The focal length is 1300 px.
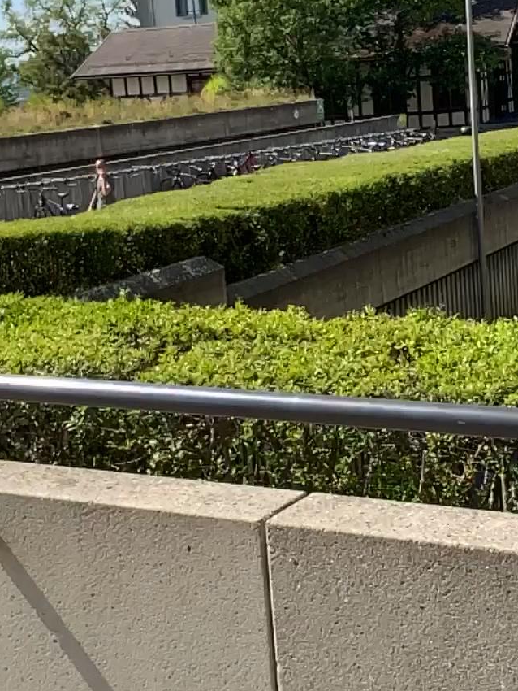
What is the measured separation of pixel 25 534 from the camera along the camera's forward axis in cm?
268

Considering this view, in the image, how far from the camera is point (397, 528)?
2260mm

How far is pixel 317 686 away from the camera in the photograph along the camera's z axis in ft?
7.84

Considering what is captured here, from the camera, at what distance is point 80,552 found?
2.61m

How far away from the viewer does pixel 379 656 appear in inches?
90.9

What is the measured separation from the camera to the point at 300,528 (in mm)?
2360
